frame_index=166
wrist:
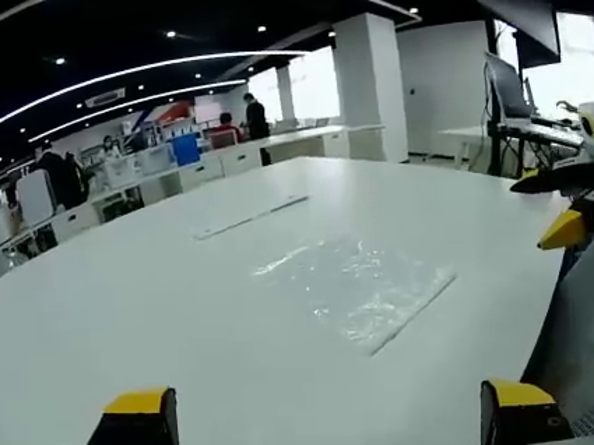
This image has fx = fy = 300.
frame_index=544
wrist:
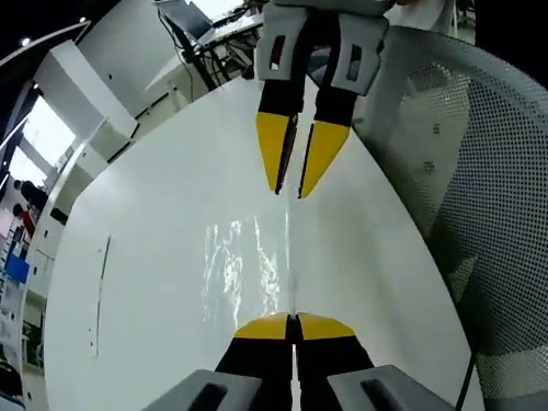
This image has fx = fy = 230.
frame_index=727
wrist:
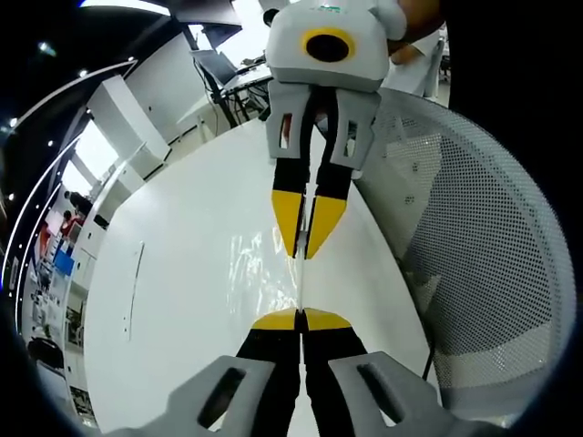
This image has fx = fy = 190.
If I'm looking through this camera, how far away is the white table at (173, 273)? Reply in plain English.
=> 1.1 feet from the camera.
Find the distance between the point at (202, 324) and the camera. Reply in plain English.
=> 0.8 feet.
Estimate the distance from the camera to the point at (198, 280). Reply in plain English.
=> The camera is 1.0 feet from the point at (198, 280).
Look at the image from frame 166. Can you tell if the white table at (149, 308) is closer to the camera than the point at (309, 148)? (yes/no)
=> Yes.
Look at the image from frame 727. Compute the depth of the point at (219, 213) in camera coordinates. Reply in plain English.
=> 1.3 feet.
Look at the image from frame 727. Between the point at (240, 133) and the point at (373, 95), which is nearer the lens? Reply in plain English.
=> The point at (373, 95) is nearer.
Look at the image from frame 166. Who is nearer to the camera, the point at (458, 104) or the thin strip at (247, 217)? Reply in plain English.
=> The thin strip at (247, 217) sits closer.
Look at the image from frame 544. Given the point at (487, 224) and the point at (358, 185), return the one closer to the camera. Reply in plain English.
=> It's the point at (487, 224).
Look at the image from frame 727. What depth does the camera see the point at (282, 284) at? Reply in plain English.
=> Roughly 0.8 feet.
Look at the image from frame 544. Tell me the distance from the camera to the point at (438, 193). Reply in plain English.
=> 0.7 feet, roughly.
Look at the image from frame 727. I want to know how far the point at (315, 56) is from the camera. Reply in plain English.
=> The camera is 0.3 feet from the point at (315, 56).
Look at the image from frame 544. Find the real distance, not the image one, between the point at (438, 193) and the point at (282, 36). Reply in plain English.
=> Estimated: 0.7 feet.
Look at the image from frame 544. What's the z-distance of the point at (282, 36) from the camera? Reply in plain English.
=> 0.4 feet.
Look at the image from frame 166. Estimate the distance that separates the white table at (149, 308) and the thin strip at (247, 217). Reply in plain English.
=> Roughly 1.1 feet.
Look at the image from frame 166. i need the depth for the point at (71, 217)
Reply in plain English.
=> The depth is 5.8 feet.
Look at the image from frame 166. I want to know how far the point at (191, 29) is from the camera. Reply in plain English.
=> That's 12.5 feet.
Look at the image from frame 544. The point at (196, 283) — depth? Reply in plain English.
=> 0.9 feet.
